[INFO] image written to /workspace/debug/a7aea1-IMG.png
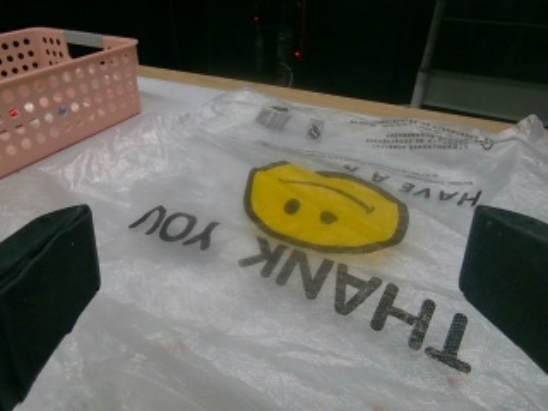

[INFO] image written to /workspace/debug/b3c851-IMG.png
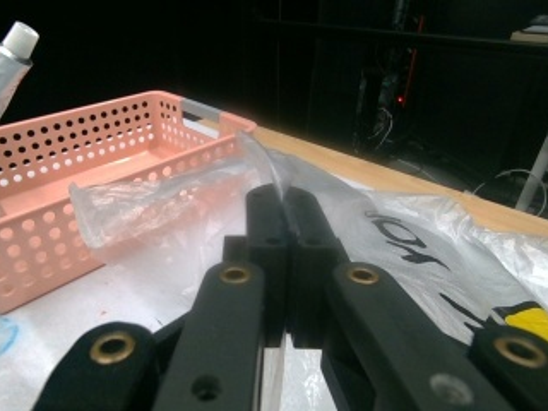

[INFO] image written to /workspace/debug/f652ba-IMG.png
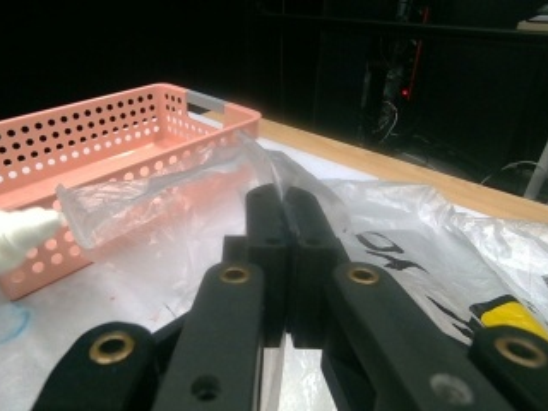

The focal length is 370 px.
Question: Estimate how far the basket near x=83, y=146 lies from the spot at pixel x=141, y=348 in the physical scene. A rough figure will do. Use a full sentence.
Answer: Measured point to point, the spot at pixel x=141, y=348 and the basket near x=83, y=146 are 48 centimeters apart.

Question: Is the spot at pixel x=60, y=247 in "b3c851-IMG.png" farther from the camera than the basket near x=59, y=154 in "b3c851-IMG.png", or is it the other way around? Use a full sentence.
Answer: Between the basket near x=59, y=154 in "b3c851-IMG.png" and the spot at pixel x=60, y=247 in "b3c851-IMG.png", the one that lies farther from the camera is the basket near x=59, y=154 in "b3c851-IMG.png".

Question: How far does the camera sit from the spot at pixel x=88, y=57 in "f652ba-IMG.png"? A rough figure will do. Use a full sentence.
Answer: The depth at the spot at pixel x=88, y=57 in "f652ba-IMG.png" is 102 centimeters.

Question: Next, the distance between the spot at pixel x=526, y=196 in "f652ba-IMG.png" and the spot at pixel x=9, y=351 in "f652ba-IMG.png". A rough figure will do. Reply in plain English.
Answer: Straight-line distance, the spot at pixel x=526, y=196 in "f652ba-IMG.png" to the spot at pixel x=9, y=351 in "f652ba-IMG.png": 173 centimeters.

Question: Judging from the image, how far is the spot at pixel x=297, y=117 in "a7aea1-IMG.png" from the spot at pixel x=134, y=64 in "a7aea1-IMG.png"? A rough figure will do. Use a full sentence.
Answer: The distance separating the spot at pixel x=297, y=117 in "a7aea1-IMG.png" and the spot at pixel x=134, y=64 in "a7aea1-IMG.png" is roughly 20 centimeters.

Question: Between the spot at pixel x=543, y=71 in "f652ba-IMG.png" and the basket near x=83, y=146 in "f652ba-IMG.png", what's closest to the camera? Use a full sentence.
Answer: For the spot at pixel x=543, y=71 in "f652ba-IMG.png" versus the basket near x=83, y=146 in "f652ba-IMG.png", closer to the camera is the basket near x=83, y=146 in "f652ba-IMG.png".

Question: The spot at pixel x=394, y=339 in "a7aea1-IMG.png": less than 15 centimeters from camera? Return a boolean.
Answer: false

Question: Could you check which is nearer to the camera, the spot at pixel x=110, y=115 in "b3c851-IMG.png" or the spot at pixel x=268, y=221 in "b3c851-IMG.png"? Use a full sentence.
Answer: Of the spot at pixel x=268, y=221 in "b3c851-IMG.png" and the spot at pixel x=110, y=115 in "b3c851-IMG.png", the one nearer the lens is the spot at pixel x=268, y=221 in "b3c851-IMG.png".

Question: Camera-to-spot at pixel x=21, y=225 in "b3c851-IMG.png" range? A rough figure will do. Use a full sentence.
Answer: Relative to the camera, the spot at pixel x=21, y=225 in "b3c851-IMG.png" sits at a depth of 25 centimeters.

